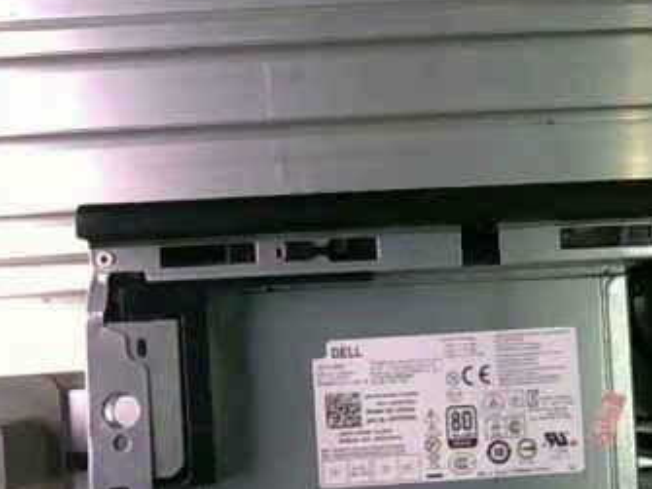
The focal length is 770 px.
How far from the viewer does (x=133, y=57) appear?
15.88 inches

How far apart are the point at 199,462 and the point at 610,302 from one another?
0.413ft

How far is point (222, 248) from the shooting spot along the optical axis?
21.9cm

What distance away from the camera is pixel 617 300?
22.0 cm

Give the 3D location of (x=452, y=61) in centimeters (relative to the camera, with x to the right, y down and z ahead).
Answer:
(6.4, -9.1, 39.6)

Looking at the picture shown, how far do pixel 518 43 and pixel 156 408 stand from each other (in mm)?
276

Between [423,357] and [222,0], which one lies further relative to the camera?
[222,0]

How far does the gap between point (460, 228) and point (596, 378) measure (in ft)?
0.20

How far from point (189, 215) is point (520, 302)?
9.7 cm

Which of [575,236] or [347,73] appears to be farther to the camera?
[347,73]

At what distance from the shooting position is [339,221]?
0.22 m

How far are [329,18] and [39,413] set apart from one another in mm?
242

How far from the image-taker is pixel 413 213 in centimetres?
21.5

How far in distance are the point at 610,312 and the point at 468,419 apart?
0.171ft

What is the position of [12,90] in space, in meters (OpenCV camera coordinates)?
(-0.155, -0.076, 0.404)

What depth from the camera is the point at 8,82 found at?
1.328 ft

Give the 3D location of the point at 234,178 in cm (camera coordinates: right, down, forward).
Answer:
(-4.5, -3.2, 39.2)

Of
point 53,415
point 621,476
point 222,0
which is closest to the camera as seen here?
point 621,476

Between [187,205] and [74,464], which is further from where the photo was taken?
[74,464]

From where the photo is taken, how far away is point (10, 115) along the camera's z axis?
40.2 cm

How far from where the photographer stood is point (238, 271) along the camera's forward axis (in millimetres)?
217

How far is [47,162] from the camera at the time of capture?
0.40 metres

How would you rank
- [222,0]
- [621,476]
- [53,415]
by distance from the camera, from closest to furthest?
[621,476]
[53,415]
[222,0]
